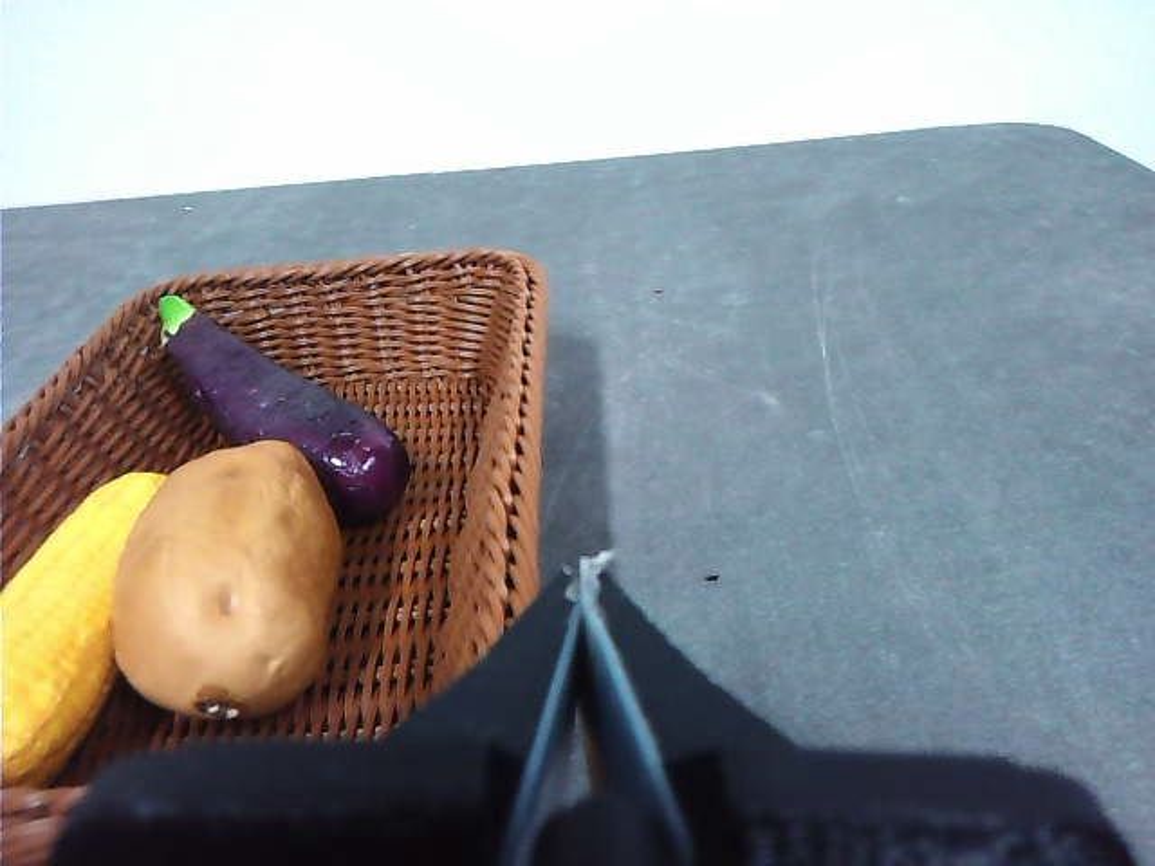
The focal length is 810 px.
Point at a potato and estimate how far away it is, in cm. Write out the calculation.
Location: (230, 580)
Edges: (204, 717), (249, 447)
Size in the image = sqrt((249 - 204)**2 + (717 - 447)**2) = 274 px
Real size ~ 8.1 cm
Distance from the camera = focal length * real size / size in the image = 810 * 8.1 / 274 = 23.9 cm
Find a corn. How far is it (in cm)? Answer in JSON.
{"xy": [53, 623], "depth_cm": 22.3}
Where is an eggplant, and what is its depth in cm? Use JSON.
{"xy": [280, 412], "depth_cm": 30.6}
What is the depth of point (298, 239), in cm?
60.5
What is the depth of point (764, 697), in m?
0.25
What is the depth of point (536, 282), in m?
0.36
